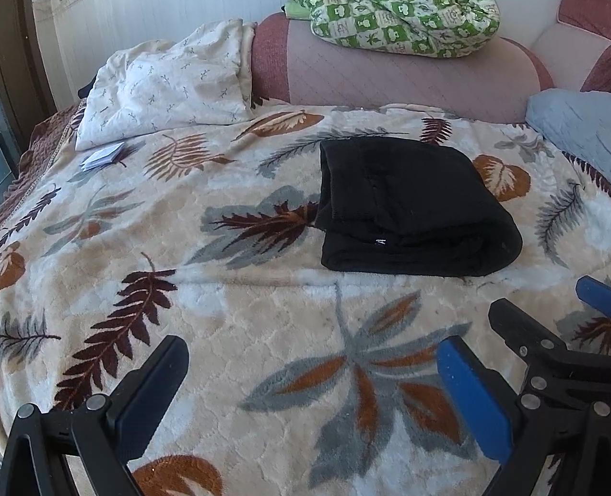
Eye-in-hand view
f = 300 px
Operator: Quick one: depth of the bed @ (75, 293)?
Robot: 223 millimetres
Operator: Order the spot at pixel (282, 225) and the spot at pixel (243, 481) by distance to the camera: which is closest?
Robot: the spot at pixel (243, 481)
Operator: Measure how much further back the spot at pixel (156, 108) is relative to the spot at pixel (76, 194).
Robot: 93 millimetres
Operator: What's the camera's distance to the spot at pixel (361, 318)?
Robot: 218 millimetres
Operator: Looking at this photo, what's the depth of the spot at pixel (206, 222)?
Robot: 308 millimetres
Operator: What is the distance between the camera and the spot at pixel (403, 81)?
Robot: 534 millimetres
